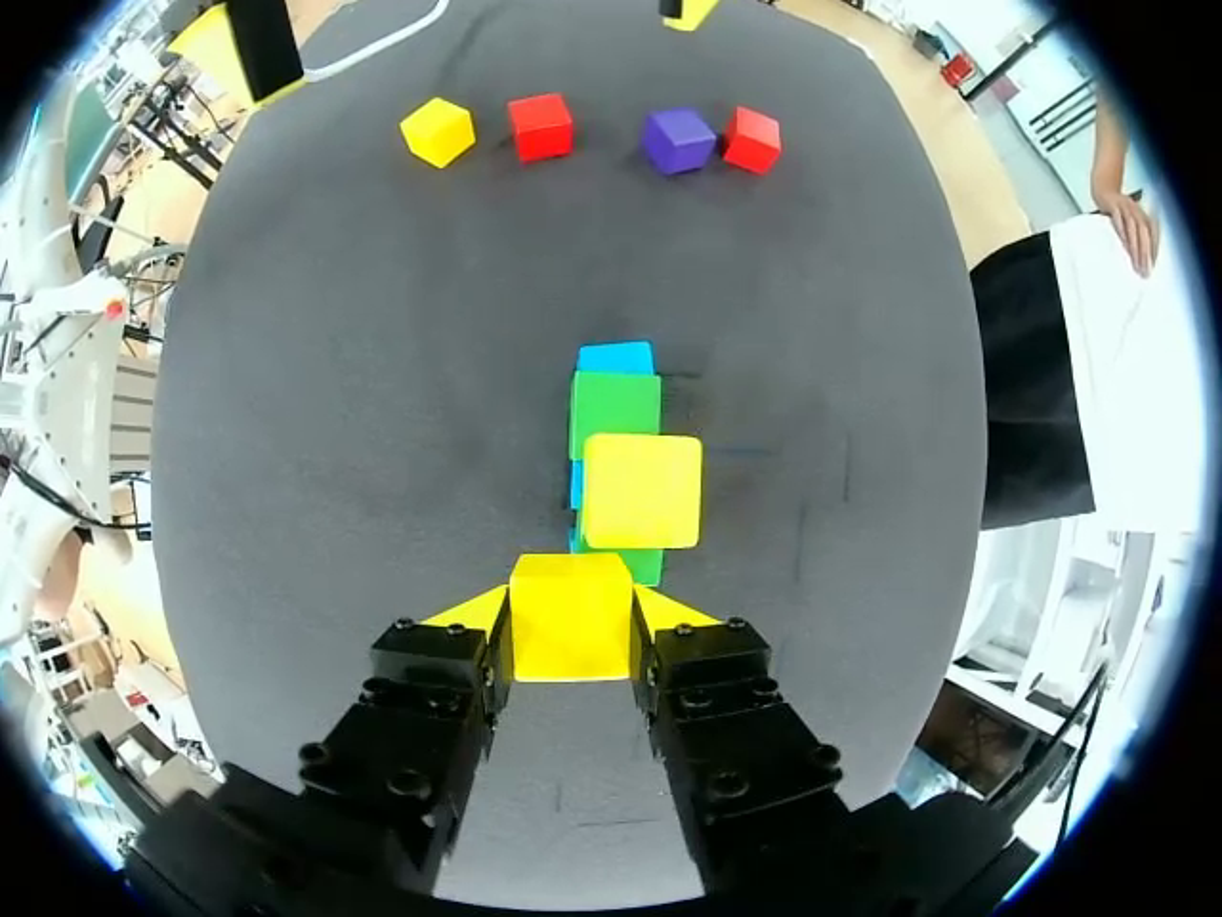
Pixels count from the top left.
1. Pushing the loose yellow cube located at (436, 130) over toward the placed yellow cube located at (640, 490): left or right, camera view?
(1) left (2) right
2
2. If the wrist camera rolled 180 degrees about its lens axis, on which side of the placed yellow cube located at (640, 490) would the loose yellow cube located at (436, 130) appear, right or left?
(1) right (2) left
1
